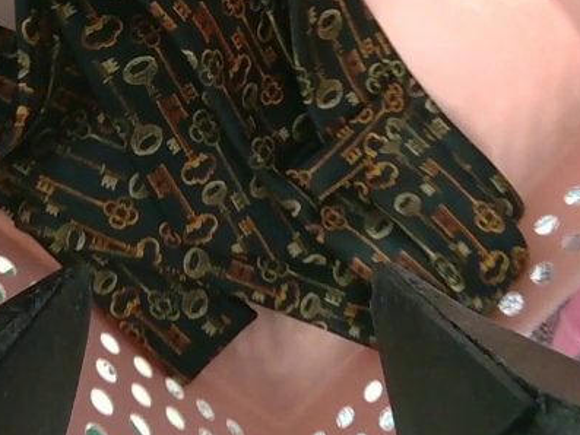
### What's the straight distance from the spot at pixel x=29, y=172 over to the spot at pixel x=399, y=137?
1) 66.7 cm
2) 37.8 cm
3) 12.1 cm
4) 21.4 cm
3)

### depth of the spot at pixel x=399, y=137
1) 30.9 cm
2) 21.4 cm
2)

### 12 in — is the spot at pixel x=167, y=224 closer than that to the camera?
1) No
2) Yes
2)

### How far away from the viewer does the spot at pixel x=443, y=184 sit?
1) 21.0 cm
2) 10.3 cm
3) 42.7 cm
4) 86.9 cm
1)

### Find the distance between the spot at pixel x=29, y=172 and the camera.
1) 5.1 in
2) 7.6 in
2)

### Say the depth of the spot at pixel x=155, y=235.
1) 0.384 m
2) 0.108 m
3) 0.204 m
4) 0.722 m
3)

